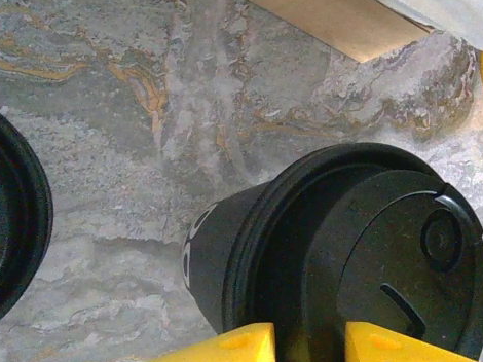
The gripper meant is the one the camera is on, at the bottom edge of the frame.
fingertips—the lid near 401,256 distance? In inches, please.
About 1.4 in from the lid near 401,256.
